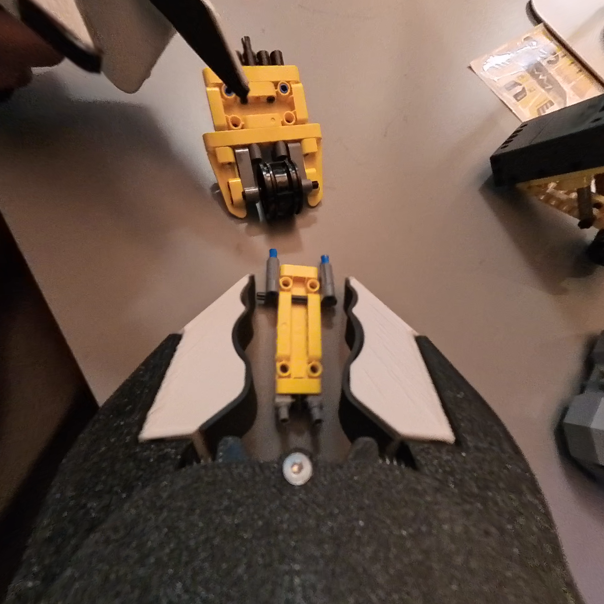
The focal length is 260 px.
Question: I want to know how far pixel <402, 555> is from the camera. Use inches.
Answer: roughly 1.6 in

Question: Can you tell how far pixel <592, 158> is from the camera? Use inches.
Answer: roughly 6.0 in

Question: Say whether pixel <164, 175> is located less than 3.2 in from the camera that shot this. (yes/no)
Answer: no

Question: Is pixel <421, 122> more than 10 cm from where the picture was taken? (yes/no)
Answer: yes

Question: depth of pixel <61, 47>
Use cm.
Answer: roughly 6.2 cm

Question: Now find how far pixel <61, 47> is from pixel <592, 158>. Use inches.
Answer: roughly 9.7 in

